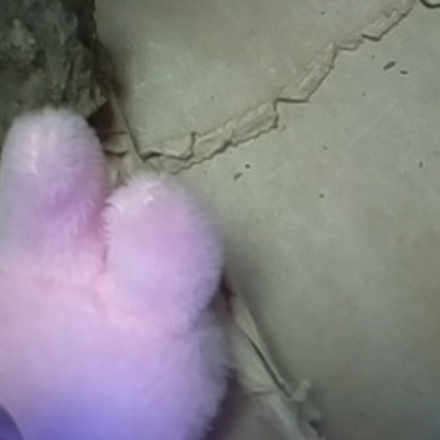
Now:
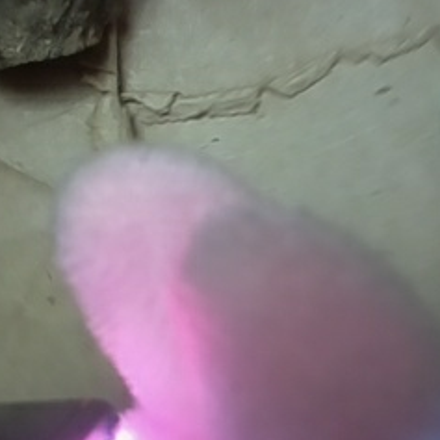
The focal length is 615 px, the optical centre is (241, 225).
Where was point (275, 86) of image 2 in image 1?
[287, 95]
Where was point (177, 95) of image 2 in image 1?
[194, 135]
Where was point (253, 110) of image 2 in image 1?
[274, 125]
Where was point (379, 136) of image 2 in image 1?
[403, 109]
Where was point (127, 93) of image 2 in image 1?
[144, 149]
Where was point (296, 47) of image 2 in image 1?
[292, 52]
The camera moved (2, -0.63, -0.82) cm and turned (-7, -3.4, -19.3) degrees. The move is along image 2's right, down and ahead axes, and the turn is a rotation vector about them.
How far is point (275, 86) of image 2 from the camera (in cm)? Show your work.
Same point in image 1: (287, 95)
Lens distortion: small
With the camera's turn undone = (287, 95) rotated by (7, 3.4, 19.3) degrees = (380, 44)
Parallax in x = 380 - 275 = 105 px
Pixels from centre = 380 - 241 = 139 px
Depth = (focal length · move right - pixels from centre · move ahead) / parallax = (615 · 2 - 139 · (-0.82)) / 105 = (1230 - (-113.98)) / 105 = 1343.98 / 105 = 12.8 cm
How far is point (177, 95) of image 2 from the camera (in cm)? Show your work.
Same point in image 1: (194, 135)
Lens distortion: small
With the camera's turn undone = (194, 135) rotated by (7, 3.4, 19.3) degrees = (275, 53)
Parallax in x = 275 - 177 = 98 px
Pixels from centre = 275 - 241 = 34 px
Depth = (focal length · move right - pixels from centre · move ahead) / parallax = (615 · 2 - 34 · (-0.82)) / 98 = (1230 - (-27.88)) / 98 = 1257.88 / 98 = 12.8 cm
